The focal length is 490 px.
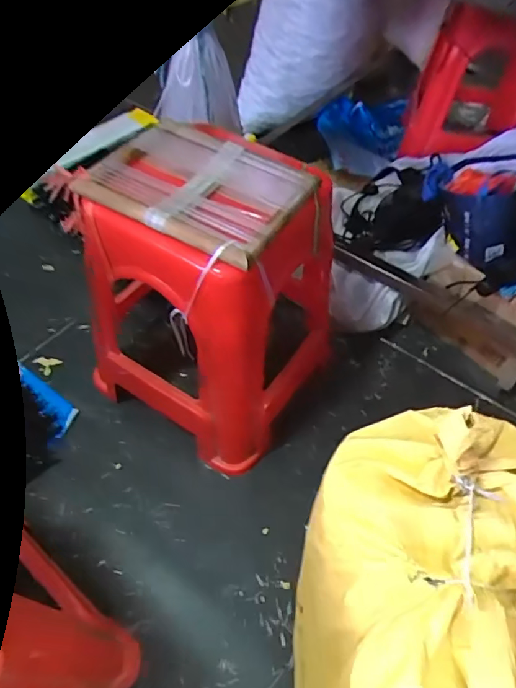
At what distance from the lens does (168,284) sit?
722 mm

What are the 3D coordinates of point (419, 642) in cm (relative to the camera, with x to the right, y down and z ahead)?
(12.0, 22.2, 36.6)

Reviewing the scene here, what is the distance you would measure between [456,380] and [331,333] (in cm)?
33.2

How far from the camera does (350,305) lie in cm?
123.1

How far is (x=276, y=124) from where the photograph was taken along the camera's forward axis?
1748mm

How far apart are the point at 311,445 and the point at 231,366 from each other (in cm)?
32.1

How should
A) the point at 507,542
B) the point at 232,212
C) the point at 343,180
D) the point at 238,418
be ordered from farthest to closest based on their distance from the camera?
the point at 343,180 > the point at 238,418 > the point at 232,212 > the point at 507,542

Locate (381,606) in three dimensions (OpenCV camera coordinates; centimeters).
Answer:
(9.8, 20.7, 38.8)

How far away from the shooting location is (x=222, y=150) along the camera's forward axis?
769 millimetres

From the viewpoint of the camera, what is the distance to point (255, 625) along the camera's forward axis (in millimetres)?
856

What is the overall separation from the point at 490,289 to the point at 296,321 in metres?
0.45

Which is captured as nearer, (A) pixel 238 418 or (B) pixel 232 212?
(B) pixel 232 212

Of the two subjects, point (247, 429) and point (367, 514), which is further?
point (247, 429)

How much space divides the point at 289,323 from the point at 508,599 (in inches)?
35.81

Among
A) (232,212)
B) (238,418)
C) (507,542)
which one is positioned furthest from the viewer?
(238,418)

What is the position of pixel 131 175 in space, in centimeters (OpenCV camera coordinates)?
(-18.7, -24.8, 72.5)

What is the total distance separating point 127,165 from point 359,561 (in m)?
0.62

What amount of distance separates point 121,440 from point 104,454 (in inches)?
1.76

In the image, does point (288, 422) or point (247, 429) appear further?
point (288, 422)

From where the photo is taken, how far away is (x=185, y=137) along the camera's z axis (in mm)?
785

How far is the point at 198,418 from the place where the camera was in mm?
918

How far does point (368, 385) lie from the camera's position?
119.1 cm

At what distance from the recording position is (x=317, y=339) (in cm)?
122.7
